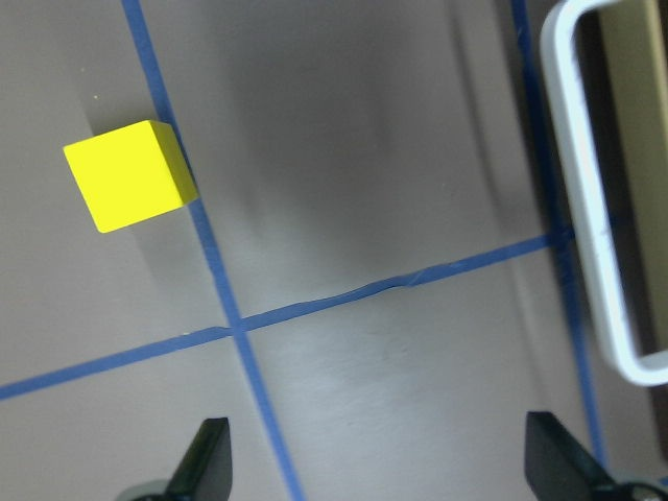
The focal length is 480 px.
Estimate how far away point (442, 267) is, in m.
0.331
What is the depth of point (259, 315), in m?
0.329
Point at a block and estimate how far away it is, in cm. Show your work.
Location: (130, 172)
Edge pixels: (81, 191), (182, 156)
Size in pixels = √((182 − 81)² + (191 − 156)²) = 107 px
Actual size ≈ 6.0 cm
Distance from the camera = focal length × actual size ÷ size in pixels = 480 × 6.0 ÷ 107 = 26.9 cm
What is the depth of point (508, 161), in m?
0.318
